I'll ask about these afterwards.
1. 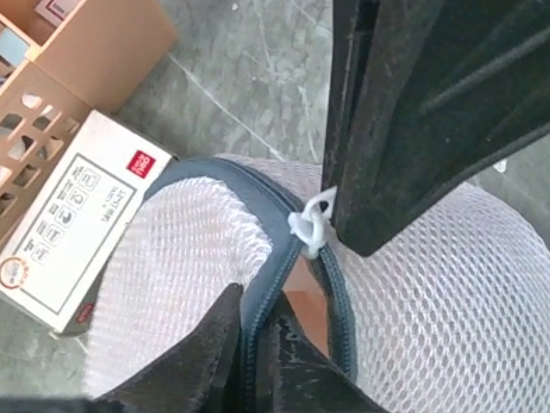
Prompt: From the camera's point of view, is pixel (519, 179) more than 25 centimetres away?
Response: yes

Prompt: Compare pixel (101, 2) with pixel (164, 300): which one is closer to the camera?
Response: pixel (164, 300)

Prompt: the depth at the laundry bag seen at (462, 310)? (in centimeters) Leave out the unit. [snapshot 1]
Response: 17.5

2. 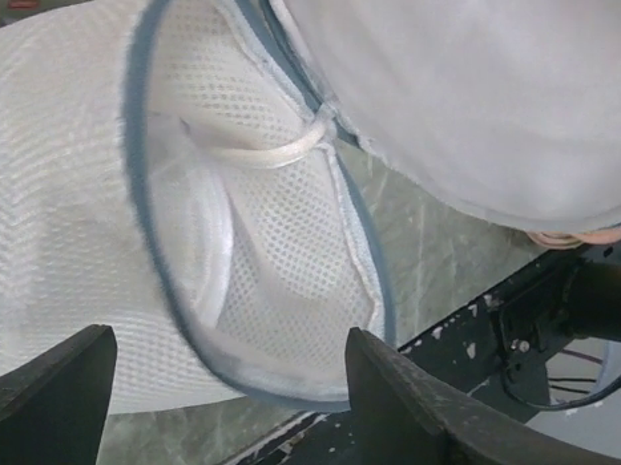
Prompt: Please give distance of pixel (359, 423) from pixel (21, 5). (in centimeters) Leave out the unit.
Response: 22.2

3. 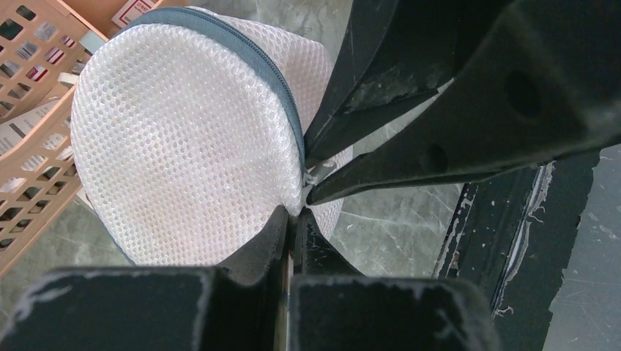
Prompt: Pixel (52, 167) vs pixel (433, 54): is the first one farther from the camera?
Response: yes

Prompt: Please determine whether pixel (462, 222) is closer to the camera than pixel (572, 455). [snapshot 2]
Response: no

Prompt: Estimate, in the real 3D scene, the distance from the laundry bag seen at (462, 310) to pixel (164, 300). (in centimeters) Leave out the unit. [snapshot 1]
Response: 9.1

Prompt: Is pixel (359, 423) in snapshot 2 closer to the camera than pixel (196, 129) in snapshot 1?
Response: yes

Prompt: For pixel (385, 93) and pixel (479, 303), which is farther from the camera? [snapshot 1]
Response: pixel (479, 303)

